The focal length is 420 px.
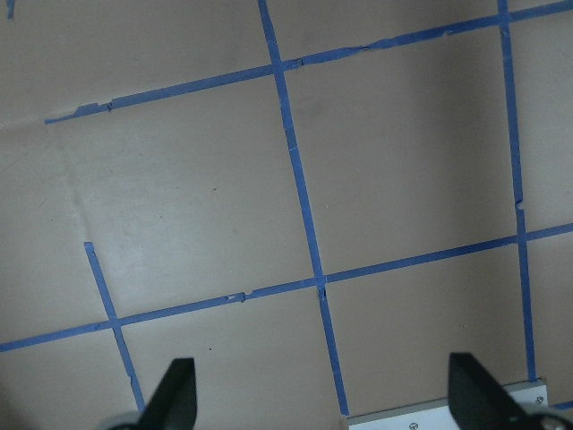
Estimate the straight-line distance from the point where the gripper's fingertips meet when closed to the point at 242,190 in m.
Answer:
0.317

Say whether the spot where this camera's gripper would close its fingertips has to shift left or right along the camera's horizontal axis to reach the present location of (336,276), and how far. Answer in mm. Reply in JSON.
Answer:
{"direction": "right", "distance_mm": 44}

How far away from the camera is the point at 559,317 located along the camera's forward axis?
50.7 centimetres

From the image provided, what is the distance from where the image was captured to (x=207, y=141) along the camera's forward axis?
44.5 centimetres

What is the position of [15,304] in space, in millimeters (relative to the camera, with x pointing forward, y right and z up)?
(481, -316, -103)

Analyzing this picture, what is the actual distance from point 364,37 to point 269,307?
315 mm

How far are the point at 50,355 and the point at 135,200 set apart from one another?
222 mm

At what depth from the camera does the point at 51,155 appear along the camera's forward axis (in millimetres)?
444

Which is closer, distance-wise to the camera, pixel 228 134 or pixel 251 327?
pixel 228 134

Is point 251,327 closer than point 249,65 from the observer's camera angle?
No

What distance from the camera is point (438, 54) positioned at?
432 millimetres

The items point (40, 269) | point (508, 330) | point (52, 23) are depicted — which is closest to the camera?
point (52, 23)

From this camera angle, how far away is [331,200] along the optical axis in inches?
18.29

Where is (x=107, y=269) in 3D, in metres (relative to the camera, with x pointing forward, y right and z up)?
(0.475, -0.206, -0.062)

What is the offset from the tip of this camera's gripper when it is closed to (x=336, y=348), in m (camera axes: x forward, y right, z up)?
(0.347, 0.046, -0.105)

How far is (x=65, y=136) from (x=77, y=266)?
0.145 m

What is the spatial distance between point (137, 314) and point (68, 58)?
11.33 inches

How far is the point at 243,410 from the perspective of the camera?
523 millimetres

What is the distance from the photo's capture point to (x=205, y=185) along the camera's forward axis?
45.6cm

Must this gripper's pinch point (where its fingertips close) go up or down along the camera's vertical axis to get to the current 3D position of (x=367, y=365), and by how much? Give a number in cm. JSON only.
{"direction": "down", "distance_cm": 12.7}

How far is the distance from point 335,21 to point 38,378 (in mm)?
535

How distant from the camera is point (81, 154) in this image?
444 mm

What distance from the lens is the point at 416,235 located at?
0.477 meters

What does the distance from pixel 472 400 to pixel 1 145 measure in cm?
49.5

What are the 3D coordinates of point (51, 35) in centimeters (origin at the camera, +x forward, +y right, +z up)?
(41.6, -23.8, 18.1)

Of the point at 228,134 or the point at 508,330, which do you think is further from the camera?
the point at 508,330

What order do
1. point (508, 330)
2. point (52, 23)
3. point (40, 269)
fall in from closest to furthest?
1. point (52, 23)
2. point (40, 269)
3. point (508, 330)
